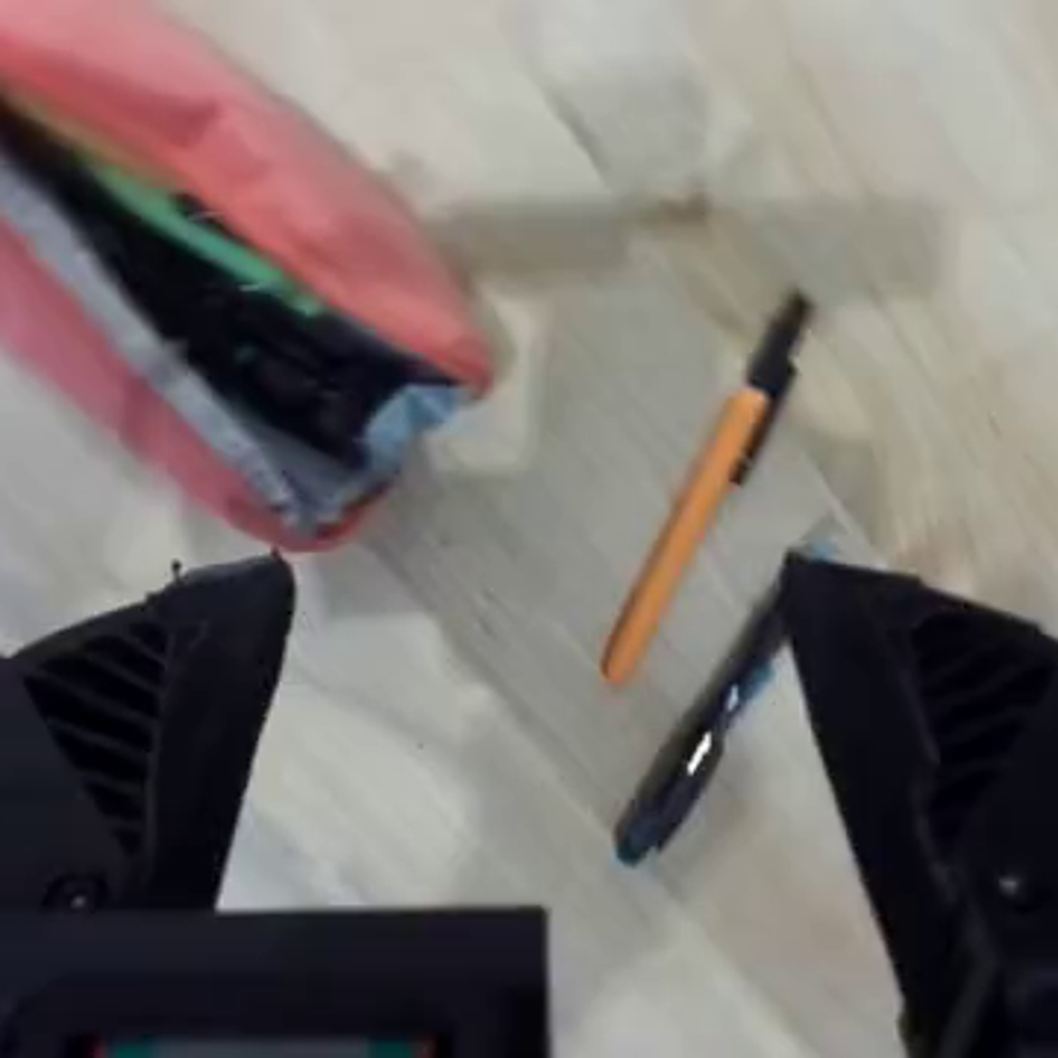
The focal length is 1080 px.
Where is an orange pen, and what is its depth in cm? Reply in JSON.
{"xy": [747, 412], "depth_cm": 34.8}
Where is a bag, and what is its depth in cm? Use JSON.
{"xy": [168, 245], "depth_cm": 29.9}
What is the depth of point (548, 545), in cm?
36.7
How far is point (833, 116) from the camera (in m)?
0.34
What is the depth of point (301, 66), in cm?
32.4
